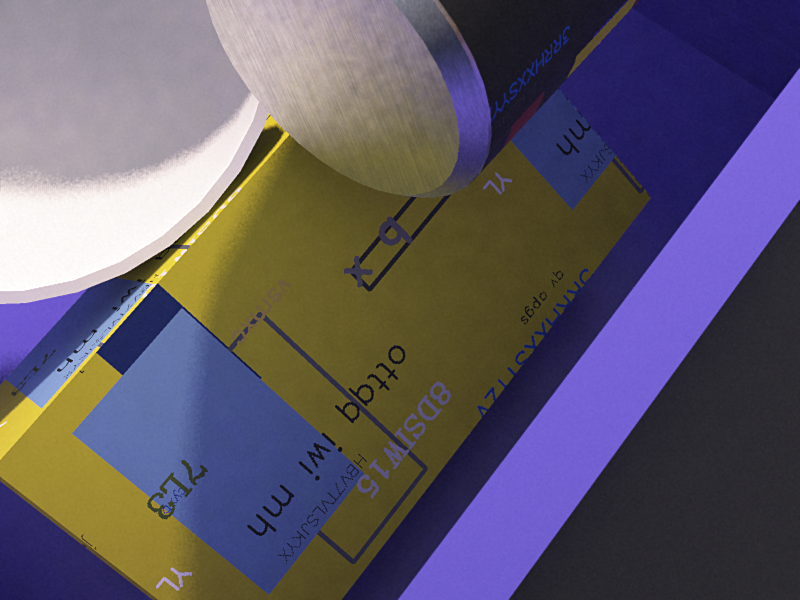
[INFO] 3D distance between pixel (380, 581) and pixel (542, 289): 10 centimeters
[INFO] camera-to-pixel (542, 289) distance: 32 centimeters
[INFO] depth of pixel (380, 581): 35 centimeters
